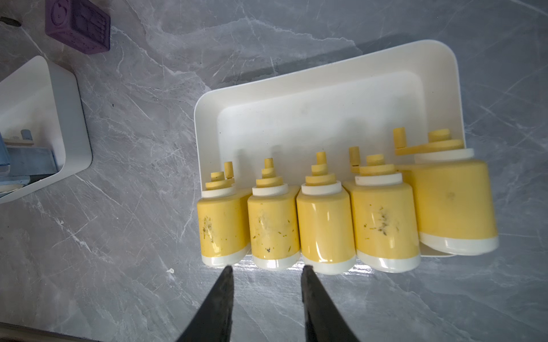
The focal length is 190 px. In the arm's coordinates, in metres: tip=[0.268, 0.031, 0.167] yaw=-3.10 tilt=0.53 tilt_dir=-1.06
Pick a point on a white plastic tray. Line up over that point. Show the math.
White plastic tray: at (332, 107)
Where the gripper would land: (291, 229)
Offset right in the image: about 0.037 m
Offset up in the image: about 0.121 m
Image right, in the arm's axes = (cos(yaw), sin(yaw)) = (cos(-3.10), sin(-3.10)) = (-0.999, -0.042)
Image up, in the arm's axes = (-sin(yaw), cos(yaw)) = (0.042, -0.999)
Move = offset right * image right + offset up * image up = 0.037 * (-0.999, -0.042) + 0.121 * (0.042, -0.999) = (-0.032, -0.122) m
Goal = tip + move = (0.268, 0.031) + (-0.032, -0.122) = (0.236, -0.091) m
Length of the move = sqrt((-0.032)^2 + (-0.122)^2) = 0.126 m
Lined up before moving (within 0.02 m)? 0.126 >= 0.02, so no
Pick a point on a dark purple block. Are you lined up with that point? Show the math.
Dark purple block: at (77, 23)
Where the gripper would land: (291, 229)
Offset right in the image: about -0.329 m
Offset up in the image: about 0.251 m
Image right, in the arm's axes = (cos(yaw), sin(yaw)) = (cos(-3.10), sin(-3.10)) = (-0.999, -0.042)
Image up, in the arm's axes = (-sin(yaw), cos(yaw)) = (0.042, -0.999)
Move = offset right * image right + offset up * image up = -0.329 * (-0.999, -0.042) + 0.251 * (0.042, -0.999) = (0.339, -0.237) m
Goal = tip + move = (0.268, 0.031) + (0.339, -0.237) = (0.607, -0.206) m
Length of the move = sqrt(0.339^2 + (-0.237)^2) = 0.414 m
Lined up (within 0.02 m)? 0.414 >= 0.02, so no
